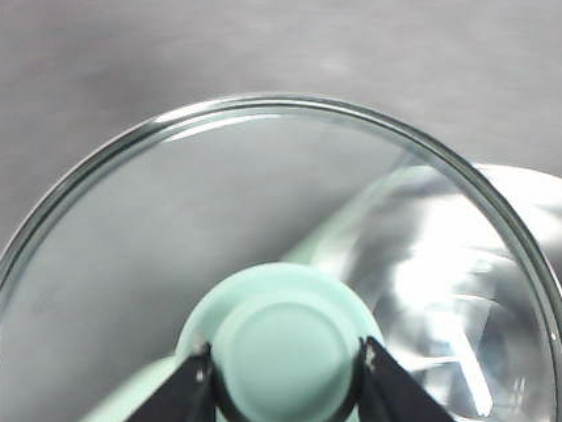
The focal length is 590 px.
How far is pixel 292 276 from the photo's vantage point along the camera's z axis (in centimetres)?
12.2

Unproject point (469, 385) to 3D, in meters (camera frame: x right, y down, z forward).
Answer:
(0.054, 0.050, 0.170)

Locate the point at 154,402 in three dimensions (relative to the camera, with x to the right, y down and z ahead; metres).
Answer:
(-0.020, 0.031, 0.095)

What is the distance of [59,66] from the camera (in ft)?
1.408

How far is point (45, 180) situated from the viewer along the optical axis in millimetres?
402

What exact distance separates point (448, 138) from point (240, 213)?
159 mm

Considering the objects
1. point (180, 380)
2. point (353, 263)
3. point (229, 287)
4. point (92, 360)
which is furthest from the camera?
point (92, 360)

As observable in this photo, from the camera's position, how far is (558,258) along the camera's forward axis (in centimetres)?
31.2

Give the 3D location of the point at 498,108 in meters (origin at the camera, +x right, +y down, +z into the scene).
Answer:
(0.155, -0.073, 0.426)

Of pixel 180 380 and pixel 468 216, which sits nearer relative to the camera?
pixel 180 380

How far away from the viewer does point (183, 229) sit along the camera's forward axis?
0.369 meters

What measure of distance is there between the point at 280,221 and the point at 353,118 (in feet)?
0.662

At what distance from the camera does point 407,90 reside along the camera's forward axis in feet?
1.408

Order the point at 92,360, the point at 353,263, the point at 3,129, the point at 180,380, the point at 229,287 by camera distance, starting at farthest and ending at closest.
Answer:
the point at 3,129 > the point at 92,360 > the point at 353,263 > the point at 229,287 > the point at 180,380

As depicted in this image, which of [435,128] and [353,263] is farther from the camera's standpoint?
[435,128]

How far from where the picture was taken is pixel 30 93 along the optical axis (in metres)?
0.422

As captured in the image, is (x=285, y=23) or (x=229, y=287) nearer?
(x=229, y=287)

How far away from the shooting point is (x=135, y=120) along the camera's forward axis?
41.7cm

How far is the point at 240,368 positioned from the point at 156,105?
338 mm

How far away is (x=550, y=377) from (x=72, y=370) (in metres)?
0.280

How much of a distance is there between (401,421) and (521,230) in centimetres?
9.2

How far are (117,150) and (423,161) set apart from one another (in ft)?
0.279

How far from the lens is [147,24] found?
442 mm
